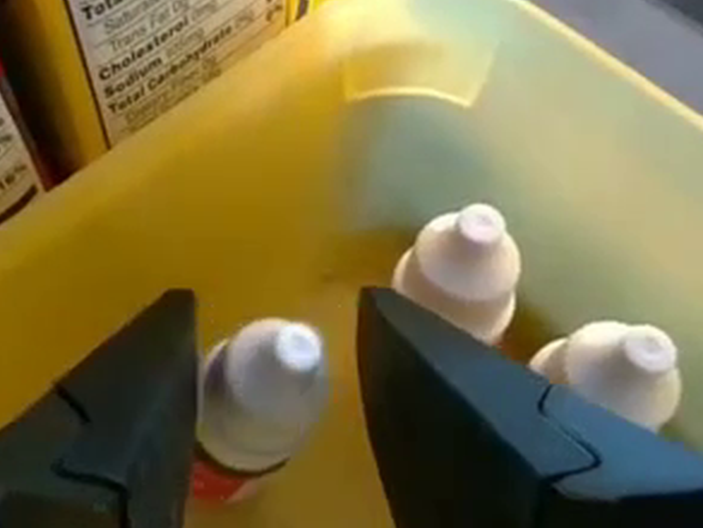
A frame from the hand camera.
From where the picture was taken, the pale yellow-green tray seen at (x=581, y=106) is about 103 millimetres away.
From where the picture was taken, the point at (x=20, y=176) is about 97 millimetres away.
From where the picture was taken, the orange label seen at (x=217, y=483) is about 117 millimetres away.
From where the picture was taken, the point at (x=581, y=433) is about 73 millimetres away.
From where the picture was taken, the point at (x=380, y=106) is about 113 millimetres away.
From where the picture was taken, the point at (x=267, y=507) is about 131 millimetres away.
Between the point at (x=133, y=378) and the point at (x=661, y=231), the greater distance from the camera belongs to the point at (x=661, y=231).
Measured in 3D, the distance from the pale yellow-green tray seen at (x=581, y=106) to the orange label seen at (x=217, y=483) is 73 millimetres.
